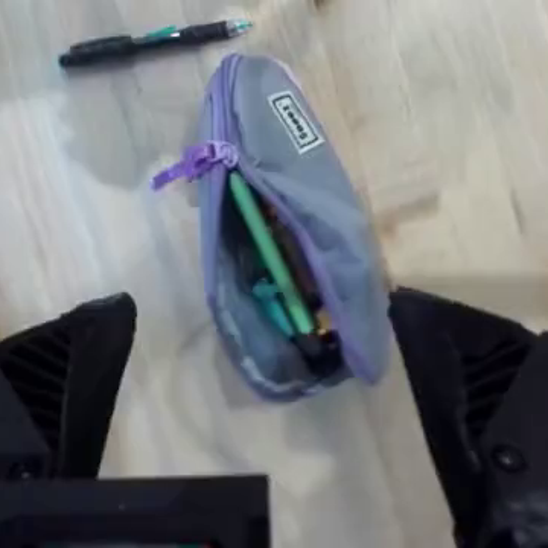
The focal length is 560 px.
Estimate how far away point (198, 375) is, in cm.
41.2
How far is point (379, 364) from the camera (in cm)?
31.4
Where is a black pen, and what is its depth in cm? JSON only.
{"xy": [108, 47], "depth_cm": 40.3}
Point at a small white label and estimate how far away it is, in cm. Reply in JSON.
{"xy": [305, 136], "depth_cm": 33.6}
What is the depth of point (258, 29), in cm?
39.5
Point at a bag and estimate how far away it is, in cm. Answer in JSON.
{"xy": [261, 131], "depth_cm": 31.8}
